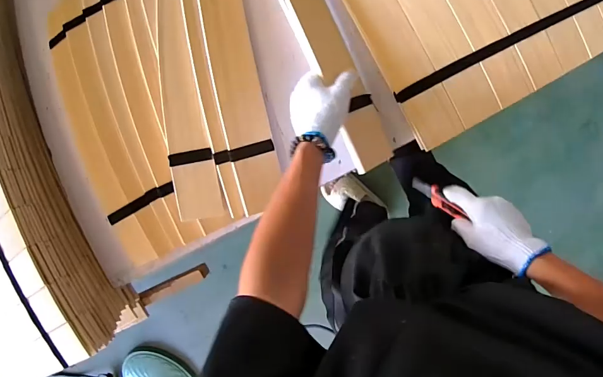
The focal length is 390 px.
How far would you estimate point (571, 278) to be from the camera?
35.7cm

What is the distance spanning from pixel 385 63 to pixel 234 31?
248 mm

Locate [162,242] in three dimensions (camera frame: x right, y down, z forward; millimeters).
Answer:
(-246, 95, 646)

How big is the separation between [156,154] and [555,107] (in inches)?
55.48

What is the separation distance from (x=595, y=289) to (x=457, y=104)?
1.175 ft

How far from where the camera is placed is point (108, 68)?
60.1cm

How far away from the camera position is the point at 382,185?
1.401m

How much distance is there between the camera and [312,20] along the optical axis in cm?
84.0

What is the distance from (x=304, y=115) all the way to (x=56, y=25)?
1.830 feet

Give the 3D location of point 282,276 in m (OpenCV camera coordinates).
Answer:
(-0.020, 0.085, 0.369)

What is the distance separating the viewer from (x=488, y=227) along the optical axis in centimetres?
44.9

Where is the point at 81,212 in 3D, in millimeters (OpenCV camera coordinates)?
(-445, 53, 685)

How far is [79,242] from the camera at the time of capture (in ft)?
2.281

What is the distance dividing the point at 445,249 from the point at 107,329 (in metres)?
0.630

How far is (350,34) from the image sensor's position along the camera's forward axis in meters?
0.584

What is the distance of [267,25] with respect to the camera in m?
0.612

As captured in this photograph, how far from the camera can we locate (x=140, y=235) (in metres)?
0.650
